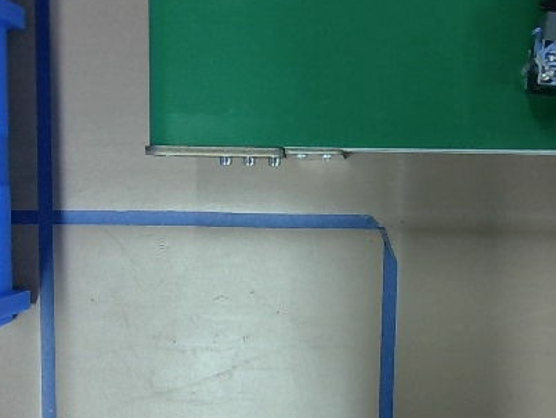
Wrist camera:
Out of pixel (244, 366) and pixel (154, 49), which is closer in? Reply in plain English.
The closer one is pixel (154, 49).
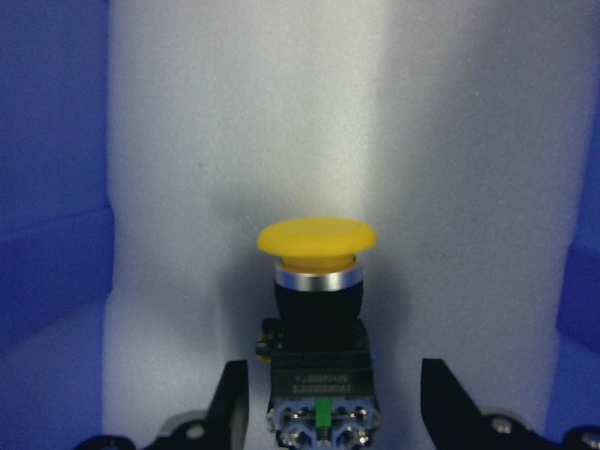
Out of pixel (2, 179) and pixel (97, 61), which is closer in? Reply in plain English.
The closer one is pixel (2, 179).
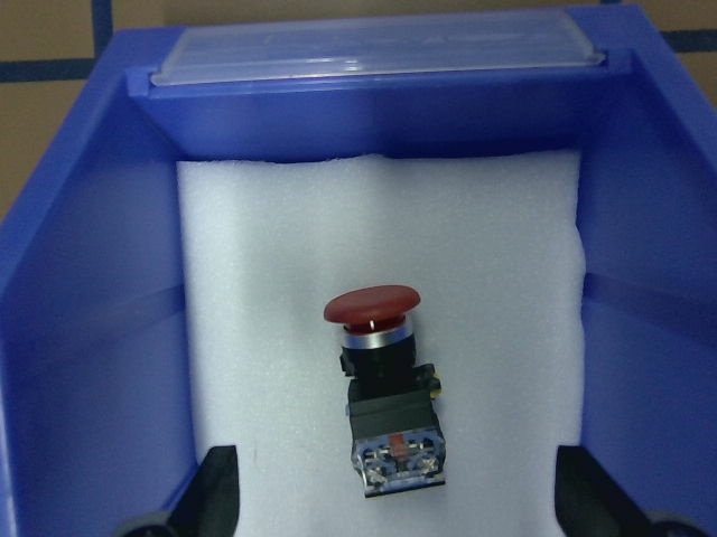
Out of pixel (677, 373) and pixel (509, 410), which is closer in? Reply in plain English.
The closer one is pixel (677, 373).
